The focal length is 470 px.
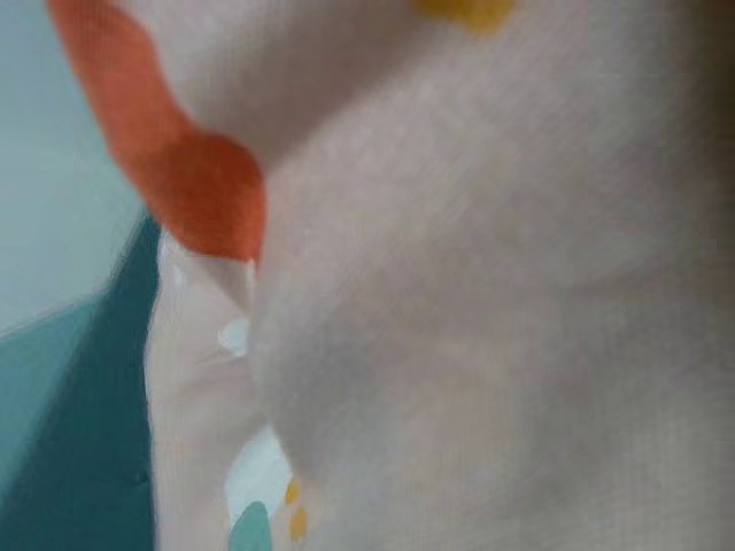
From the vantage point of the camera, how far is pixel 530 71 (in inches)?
3.78

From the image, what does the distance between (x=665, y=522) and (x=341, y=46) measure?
12.3 centimetres

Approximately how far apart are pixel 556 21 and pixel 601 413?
0.079m

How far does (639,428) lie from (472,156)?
6.6cm

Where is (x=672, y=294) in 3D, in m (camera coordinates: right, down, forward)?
(0.046, 0.004, 0.069)

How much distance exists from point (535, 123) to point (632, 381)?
0.055m

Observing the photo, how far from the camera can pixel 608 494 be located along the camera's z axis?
0.096 meters

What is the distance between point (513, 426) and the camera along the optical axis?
0.109 metres

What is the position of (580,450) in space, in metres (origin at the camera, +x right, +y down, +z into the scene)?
(0.046, 0.039, 0.101)

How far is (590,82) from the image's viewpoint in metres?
0.093

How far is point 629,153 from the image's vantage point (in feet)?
0.309

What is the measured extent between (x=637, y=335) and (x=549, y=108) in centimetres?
4.9

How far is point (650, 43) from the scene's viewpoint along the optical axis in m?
0.086

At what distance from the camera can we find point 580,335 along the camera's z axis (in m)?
0.101

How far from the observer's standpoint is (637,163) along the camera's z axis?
94 millimetres

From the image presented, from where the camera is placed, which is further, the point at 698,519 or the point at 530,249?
the point at 530,249

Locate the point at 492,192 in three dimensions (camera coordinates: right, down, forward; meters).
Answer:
(0.029, -0.018, 0.107)

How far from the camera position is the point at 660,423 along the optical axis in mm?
82

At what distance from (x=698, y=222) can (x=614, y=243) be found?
0.108 feet
